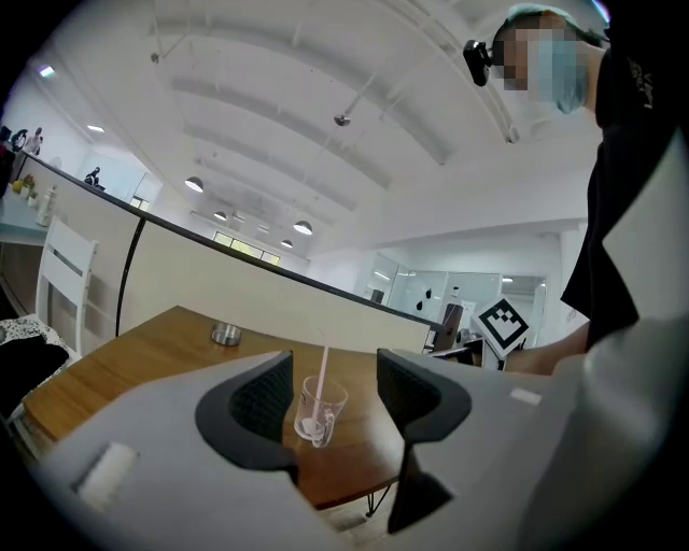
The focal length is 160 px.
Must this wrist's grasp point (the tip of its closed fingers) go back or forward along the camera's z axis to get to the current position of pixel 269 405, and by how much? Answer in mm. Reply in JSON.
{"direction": "back", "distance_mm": 35}

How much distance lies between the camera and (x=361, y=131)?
7.685ft

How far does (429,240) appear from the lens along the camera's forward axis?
2.408 meters

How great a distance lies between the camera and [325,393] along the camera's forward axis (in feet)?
0.885

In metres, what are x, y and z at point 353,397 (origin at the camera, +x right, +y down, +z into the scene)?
(0.033, 0.350, 0.390)

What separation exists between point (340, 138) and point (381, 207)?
174.7 cm

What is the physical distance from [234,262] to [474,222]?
7.607 ft

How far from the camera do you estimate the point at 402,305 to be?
4619 mm

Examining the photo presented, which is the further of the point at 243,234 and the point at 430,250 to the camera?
the point at 243,234

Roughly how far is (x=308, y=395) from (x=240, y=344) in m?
0.364

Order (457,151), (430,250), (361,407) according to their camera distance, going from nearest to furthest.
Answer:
(361,407) < (457,151) < (430,250)

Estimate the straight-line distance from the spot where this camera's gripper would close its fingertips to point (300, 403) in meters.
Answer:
0.219

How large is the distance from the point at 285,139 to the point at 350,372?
4.128 meters

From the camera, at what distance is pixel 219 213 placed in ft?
14.411

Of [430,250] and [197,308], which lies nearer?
[197,308]

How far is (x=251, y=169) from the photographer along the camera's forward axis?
3.733m

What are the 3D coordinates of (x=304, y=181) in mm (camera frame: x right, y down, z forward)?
(-1012, -2466, 3972)

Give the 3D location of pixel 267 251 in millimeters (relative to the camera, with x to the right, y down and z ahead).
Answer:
(-2562, -749, 5297)

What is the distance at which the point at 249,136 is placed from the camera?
275.7cm

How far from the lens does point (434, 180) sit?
236.4 centimetres

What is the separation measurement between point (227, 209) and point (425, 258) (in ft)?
21.123

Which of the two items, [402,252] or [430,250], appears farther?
[402,252]

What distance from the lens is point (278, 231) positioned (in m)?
5.422

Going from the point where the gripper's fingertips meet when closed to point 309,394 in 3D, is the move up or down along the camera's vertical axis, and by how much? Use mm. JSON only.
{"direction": "down", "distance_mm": 141}

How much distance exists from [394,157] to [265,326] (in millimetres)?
3450

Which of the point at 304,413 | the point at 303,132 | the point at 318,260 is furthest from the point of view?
the point at 318,260

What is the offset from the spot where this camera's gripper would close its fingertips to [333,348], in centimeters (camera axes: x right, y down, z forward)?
(-5.1, 32.4, 65.8)
